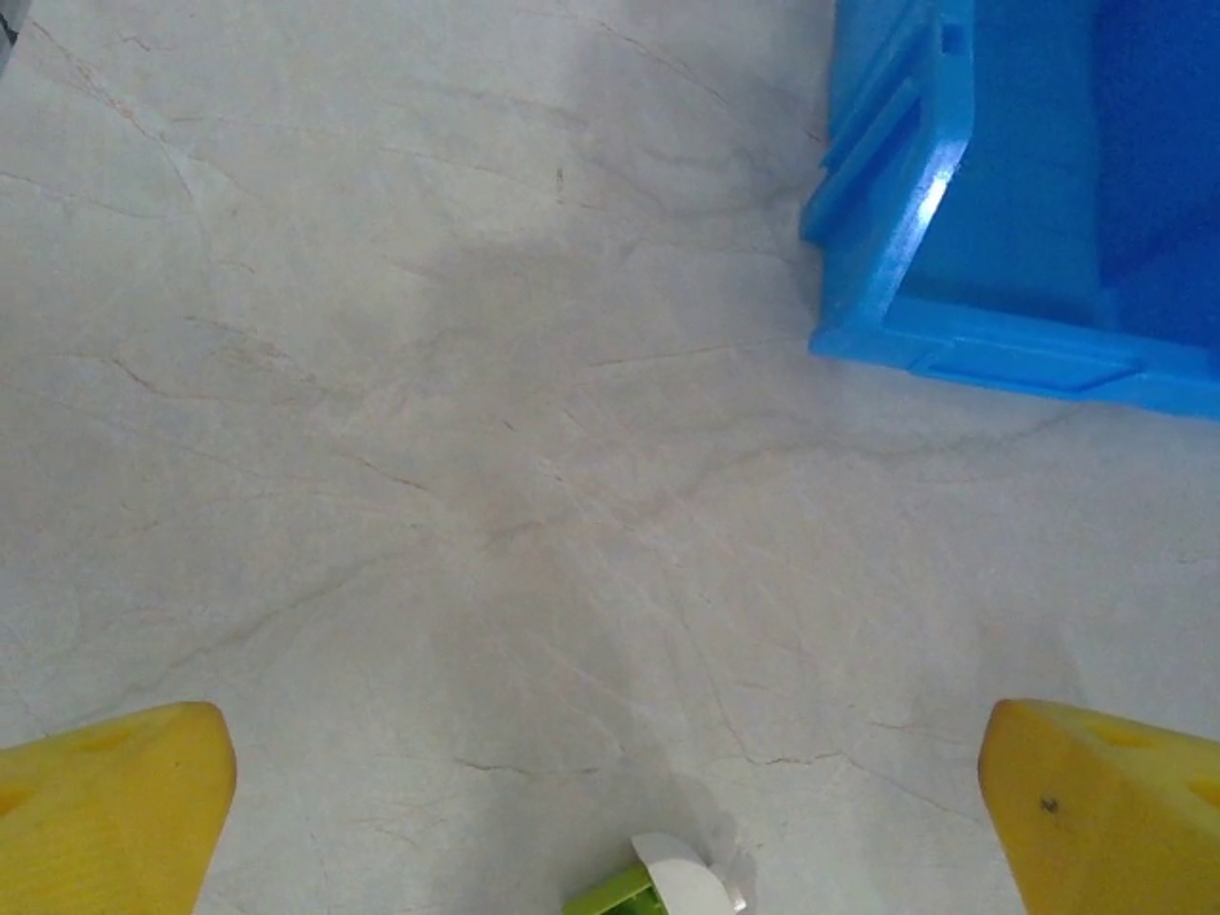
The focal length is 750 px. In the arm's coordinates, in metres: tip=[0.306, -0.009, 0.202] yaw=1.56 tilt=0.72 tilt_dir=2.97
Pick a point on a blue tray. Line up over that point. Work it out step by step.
Blue tray: at (1015, 210)
Where the gripper would land: (530, 685)
Offset right in the image: about 0.211 m
Offset up in the image: about 0.202 m
Image right, in the arm's axes = (cos(yaw), sin(yaw)) = (cos(1.56), sin(1.56)) = (0.011, 1.000)
Image up, in the arm's axes = (-sin(yaw), cos(yaw)) = (-1.000, 0.011)
Move = offset right * image right + offset up * image up = 0.211 * (0.011, 1.000) + 0.202 * (-1.000, 0.011) = (-0.200, 0.213) m
Target = tip + move = (0.306, -0.009) + (-0.200, 0.213) = (0.106, 0.204) m
Distance to move = sqrt((-0.200)^2 + 0.213^2) = 0.292 m
Lined up before the move (within 0.02 m)? 0.292 >= 0.02, so no
